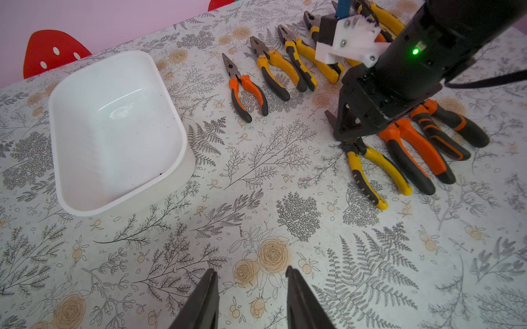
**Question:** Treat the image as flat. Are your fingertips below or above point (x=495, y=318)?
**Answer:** above

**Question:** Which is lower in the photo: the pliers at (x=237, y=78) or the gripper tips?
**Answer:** the gripper tips

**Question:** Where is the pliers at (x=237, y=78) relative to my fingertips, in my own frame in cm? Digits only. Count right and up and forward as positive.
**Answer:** (-3.6, 7.8, 29.7)

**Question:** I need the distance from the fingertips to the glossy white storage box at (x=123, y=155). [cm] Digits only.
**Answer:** 29.8

